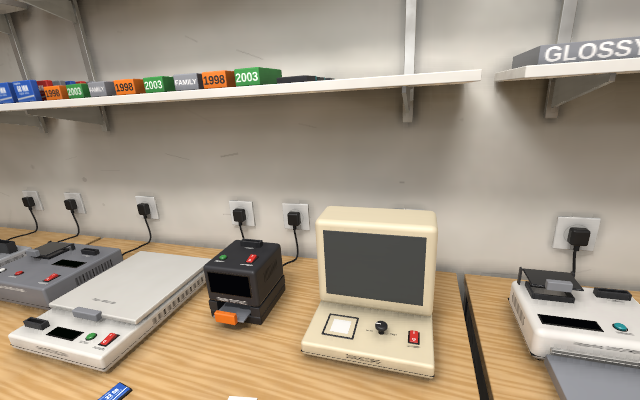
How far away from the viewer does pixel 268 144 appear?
911 mm

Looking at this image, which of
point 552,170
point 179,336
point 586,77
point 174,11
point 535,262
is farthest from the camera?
point 174,11

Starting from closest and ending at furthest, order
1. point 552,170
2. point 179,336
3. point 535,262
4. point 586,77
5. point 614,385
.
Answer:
point 614,385
point 586,77
point 179,336
point 552,170
point 535,262

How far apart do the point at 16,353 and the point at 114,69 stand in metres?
0.80

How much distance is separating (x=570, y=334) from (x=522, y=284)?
14.5cm

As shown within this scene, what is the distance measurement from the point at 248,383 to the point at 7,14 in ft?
4.49

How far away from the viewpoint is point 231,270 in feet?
2.19

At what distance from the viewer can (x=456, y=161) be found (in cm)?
77.7

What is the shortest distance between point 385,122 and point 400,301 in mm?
433

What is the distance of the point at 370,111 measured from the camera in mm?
799

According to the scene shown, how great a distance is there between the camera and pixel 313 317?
0.66 metres

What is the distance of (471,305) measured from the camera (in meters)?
0.72

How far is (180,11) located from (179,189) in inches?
20.78

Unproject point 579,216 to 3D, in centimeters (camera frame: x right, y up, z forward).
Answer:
(60.8, -3.9, 73.7)

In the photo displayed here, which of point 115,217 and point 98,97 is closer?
point 98,97

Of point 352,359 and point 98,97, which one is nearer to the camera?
point 352,359

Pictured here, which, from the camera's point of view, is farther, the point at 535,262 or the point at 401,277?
the point at 535,262

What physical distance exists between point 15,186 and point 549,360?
1.86m

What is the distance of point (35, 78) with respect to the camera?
3.573 feet

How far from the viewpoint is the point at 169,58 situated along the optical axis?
0.92 m

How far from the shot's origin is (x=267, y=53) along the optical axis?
2.719 feet

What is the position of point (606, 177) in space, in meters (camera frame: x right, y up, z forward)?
(0.635, 0.050, 0.697)

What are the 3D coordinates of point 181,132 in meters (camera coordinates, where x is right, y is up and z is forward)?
(-0.434, 0.211, 0.985)
